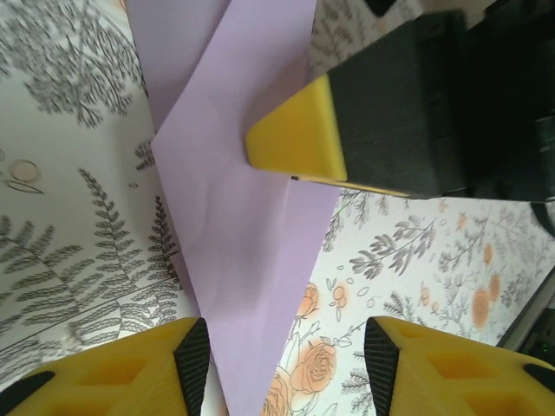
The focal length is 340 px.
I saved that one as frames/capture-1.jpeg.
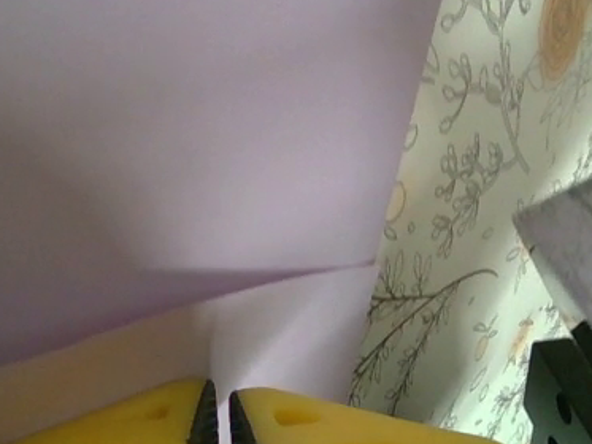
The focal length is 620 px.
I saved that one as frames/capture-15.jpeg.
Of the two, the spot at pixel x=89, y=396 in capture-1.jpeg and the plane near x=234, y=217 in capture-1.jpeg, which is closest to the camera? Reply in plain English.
From the camera's viewpoint, the closer of the spot at pixel x=89, y=396 in capture-1.jpeg and the plane near x=234, y=217 in capture-1.jpeg is the spot at pixel x=89, y=396 in capture-1.jpeg.
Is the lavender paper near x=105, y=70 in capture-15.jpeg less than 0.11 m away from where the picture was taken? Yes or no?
Yes
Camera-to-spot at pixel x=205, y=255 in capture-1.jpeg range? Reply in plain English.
The scene depth at the spot at pixel x=205, y=255 in capture-1.jpeg is 0.144 m.
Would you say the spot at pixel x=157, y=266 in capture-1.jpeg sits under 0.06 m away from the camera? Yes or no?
No
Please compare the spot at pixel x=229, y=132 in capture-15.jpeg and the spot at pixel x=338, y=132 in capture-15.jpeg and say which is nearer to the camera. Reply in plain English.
Of the spot at pixel x=338, y=132 in capture-15.jpeg and the spot at pixel x=229, y=132 in capture-15.jpeg, the one nearer the lens is the spot at pixel x=229, y=132 in capture-15.jpeg.
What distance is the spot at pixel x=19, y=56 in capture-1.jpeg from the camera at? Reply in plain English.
From where the picture was taken, the spot at pixel x=19, y=56 in capture-1.jpeg is about 0.109 m away.
